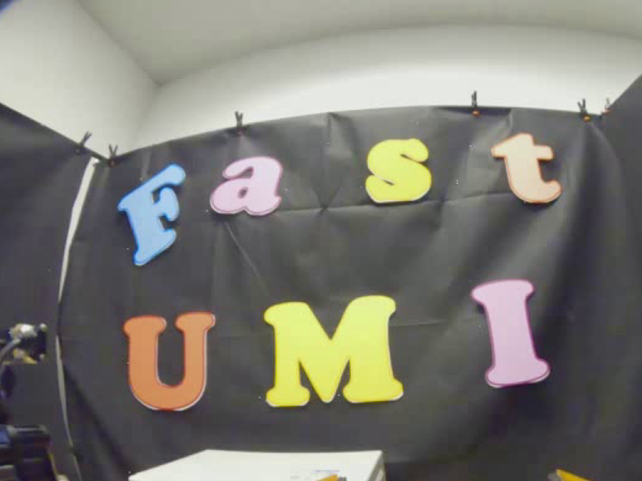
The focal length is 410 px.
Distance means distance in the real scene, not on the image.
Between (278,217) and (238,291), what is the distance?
274mm

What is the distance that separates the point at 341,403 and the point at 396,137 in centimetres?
94.1

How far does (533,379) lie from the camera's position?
0.811 meters

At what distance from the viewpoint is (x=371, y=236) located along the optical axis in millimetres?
1128

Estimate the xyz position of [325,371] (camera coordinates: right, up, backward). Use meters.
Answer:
(0.001, -0.384, -0.983)

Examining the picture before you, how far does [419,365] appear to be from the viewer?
0.928 meters

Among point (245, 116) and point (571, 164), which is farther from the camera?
point (245, 116)

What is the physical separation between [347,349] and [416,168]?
2.133 ft

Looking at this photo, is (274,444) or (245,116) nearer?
(274,444)

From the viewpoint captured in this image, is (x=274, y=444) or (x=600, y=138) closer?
(x=274, y=444)

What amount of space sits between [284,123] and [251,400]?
102.7 centimetres

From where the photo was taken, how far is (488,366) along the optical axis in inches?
33.97

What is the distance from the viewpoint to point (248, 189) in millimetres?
1267

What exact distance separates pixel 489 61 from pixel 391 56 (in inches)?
17.82

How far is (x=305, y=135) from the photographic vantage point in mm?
1336

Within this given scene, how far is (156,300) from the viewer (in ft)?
3.759

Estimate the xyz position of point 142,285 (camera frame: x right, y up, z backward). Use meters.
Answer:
(-0.583, -0.125, -1.178)

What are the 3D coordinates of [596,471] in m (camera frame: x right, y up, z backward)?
(0.675, -0.651, -0.648)

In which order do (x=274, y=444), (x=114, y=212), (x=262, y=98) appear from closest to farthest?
(x=274, y=444), (x=114, y=212), (x=262, y=98)

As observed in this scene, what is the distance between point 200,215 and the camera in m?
1.245

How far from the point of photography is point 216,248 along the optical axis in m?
1.192

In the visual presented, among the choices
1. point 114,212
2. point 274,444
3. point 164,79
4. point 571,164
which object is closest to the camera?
point 274,444

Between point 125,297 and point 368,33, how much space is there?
1.811m
